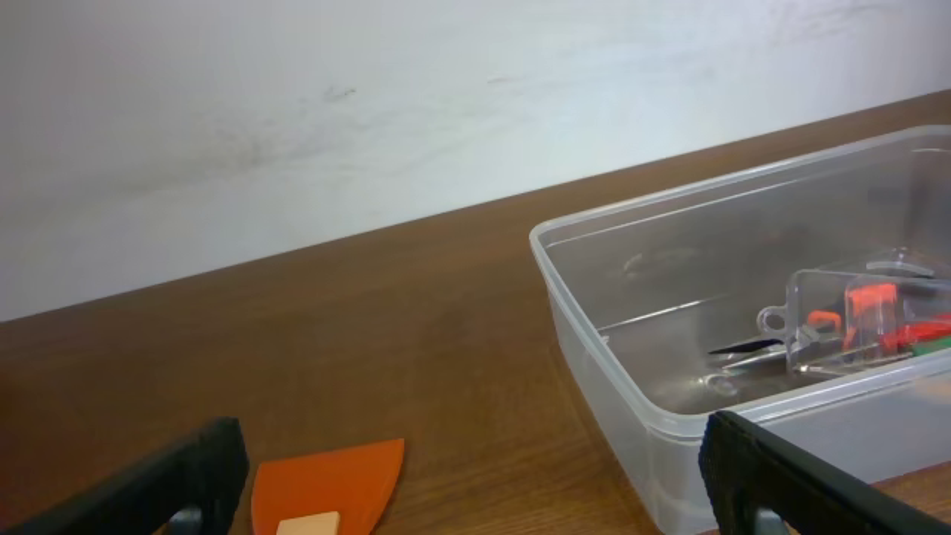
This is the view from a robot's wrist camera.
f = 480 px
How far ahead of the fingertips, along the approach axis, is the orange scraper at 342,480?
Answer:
Roughly 0.134 meters
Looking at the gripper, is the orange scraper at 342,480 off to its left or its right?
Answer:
Left
